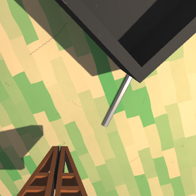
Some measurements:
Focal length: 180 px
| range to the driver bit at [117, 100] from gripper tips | 6.7 centimetres. |
